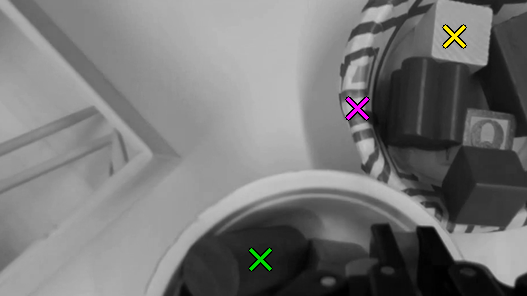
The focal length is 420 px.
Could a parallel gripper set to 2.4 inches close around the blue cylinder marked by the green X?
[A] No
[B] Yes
B
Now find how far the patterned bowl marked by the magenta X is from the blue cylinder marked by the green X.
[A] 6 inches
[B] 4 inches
B
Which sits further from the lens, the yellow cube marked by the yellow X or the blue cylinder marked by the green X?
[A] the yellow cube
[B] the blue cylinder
A
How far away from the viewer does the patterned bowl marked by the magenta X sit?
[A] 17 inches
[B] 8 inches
B
